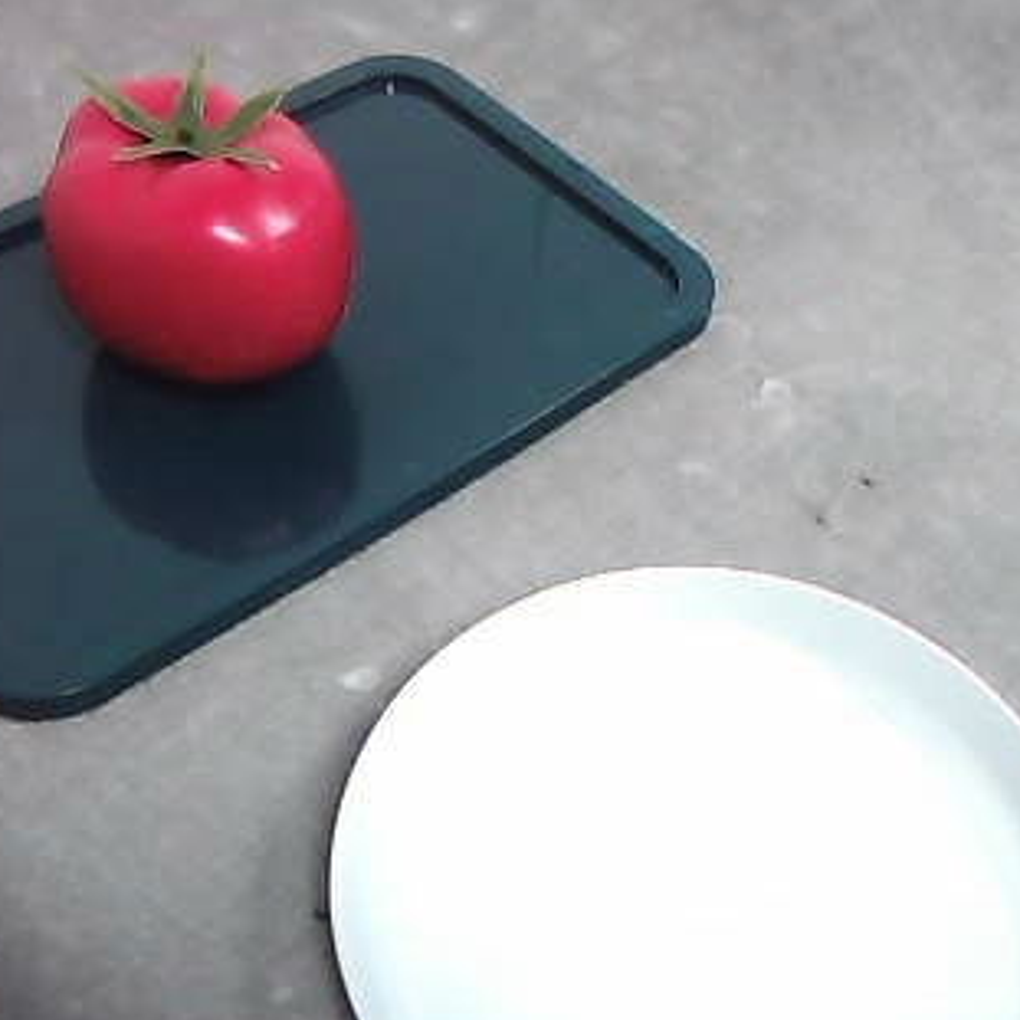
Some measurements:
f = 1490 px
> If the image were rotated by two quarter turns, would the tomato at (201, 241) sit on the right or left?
right
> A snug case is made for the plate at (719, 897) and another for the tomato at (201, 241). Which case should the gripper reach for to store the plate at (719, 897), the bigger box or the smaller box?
the bigger box
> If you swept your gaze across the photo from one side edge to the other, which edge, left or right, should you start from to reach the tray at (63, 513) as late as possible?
right
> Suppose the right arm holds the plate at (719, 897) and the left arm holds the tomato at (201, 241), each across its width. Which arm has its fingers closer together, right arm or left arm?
left arm
